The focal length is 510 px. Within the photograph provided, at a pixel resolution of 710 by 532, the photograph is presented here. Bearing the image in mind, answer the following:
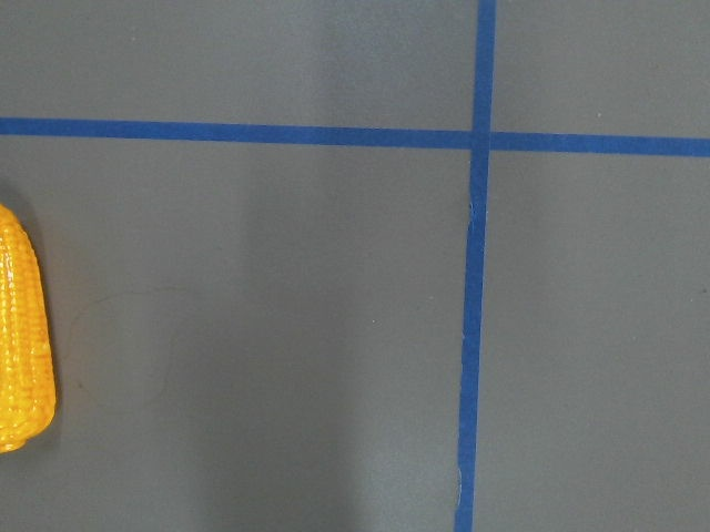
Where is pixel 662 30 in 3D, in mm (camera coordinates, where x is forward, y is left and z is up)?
(279, -169, 128)

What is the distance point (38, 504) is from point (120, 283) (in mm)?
141

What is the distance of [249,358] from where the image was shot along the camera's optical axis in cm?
29.3

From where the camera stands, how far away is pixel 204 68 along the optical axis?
0.949 feet

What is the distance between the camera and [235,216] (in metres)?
0.291

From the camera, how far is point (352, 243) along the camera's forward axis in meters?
0.289

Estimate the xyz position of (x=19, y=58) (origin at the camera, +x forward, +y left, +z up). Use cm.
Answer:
(29.3, 19.3, 11.9)

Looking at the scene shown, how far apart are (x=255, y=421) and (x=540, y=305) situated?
175 millimetres

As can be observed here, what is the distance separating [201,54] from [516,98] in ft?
0.585

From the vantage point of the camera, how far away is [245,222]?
291 millimetres

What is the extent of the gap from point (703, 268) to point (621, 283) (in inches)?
1.80

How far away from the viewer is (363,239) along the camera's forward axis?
28.9cm

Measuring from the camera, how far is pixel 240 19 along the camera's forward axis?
28.8 cm

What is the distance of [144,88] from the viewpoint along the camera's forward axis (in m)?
0.291

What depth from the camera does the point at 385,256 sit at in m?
0.289

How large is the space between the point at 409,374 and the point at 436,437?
3.9 centimetres

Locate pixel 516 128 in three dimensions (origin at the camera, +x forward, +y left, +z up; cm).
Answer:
(28.4, -8.9, 7.6)

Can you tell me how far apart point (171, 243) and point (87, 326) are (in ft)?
0.227

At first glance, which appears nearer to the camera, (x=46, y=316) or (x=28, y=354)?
(x=28, y=354)
